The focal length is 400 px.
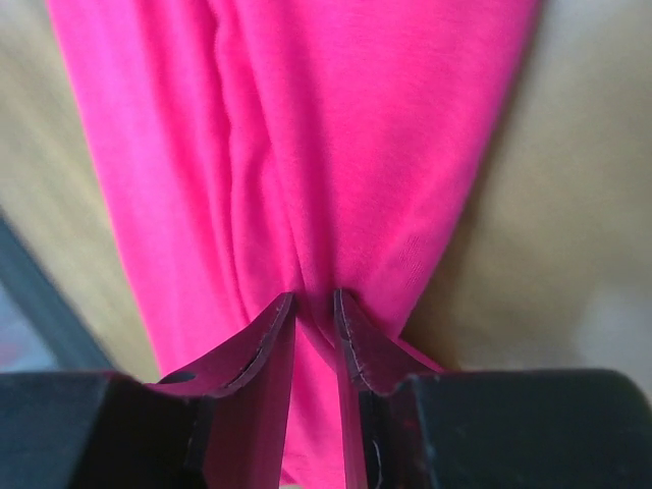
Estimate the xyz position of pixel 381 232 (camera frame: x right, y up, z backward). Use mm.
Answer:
(17, 5, -125)

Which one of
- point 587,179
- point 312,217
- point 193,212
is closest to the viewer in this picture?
point 587,179

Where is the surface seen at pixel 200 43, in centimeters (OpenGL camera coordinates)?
(-4.2, 6.8, -13.2)

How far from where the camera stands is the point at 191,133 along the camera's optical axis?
14.9 centimetres

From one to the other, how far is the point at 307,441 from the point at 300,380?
0.117ft

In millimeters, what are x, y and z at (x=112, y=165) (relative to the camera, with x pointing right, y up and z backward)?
(-98, 37, -183)

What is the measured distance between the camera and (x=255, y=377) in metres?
0.08

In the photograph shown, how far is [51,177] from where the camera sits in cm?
24.8

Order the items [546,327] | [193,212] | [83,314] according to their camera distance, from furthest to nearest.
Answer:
[83,314], [193,212], [546,327]

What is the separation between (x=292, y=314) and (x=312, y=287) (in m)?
0.01

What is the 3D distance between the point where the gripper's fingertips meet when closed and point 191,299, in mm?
68

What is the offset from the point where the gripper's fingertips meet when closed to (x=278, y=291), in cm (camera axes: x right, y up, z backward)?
(-1.4, 0.2, -0.6)

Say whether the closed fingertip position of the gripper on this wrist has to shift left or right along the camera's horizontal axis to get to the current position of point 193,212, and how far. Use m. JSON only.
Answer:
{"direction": "left", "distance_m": 0.049}

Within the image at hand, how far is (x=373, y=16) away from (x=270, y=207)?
0.07 meters

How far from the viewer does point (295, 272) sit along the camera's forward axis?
5.72 inches

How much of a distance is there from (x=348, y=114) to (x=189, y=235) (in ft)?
0.29

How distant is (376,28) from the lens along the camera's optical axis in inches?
4.05

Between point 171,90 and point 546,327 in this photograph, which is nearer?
point 546,327

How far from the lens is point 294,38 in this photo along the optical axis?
0.374 ft

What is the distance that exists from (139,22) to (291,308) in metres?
0.11

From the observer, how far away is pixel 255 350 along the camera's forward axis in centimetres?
9.1

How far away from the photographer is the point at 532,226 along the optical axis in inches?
4.01

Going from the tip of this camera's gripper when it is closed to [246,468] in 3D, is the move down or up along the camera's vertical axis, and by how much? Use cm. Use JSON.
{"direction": "down", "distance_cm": 2.4}

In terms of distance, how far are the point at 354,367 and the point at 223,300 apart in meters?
0.10

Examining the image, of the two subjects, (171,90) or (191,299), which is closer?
(171,90)

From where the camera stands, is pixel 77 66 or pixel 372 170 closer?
pixel 372 170

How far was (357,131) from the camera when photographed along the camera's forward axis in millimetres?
117
